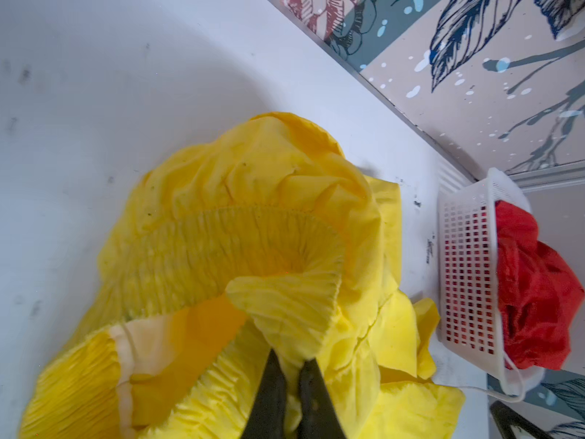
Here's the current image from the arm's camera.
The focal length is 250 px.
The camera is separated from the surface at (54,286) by 17.1 centimeters.
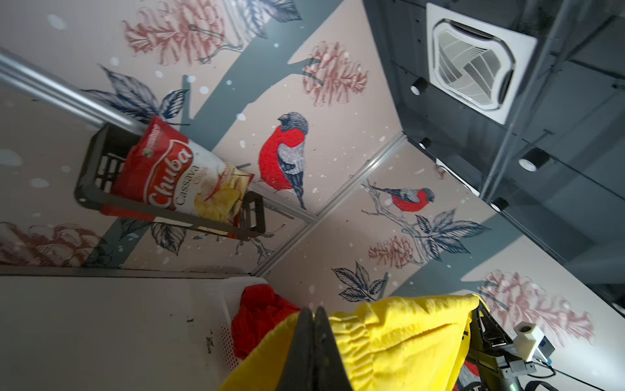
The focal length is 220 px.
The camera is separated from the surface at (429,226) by 79.5 centimeters.
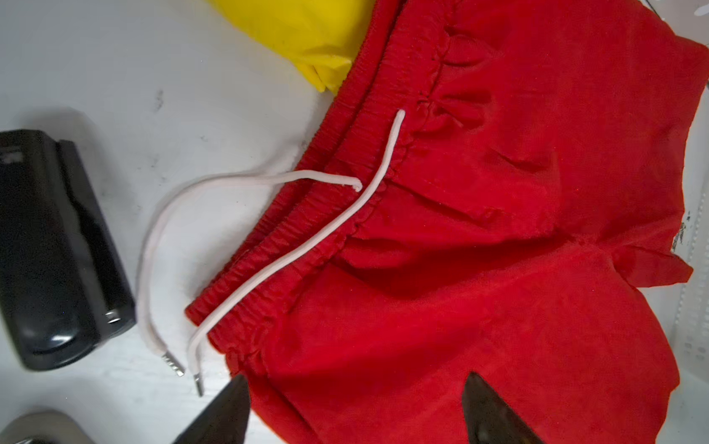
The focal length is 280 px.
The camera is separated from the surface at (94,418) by 16.5 centimeters.
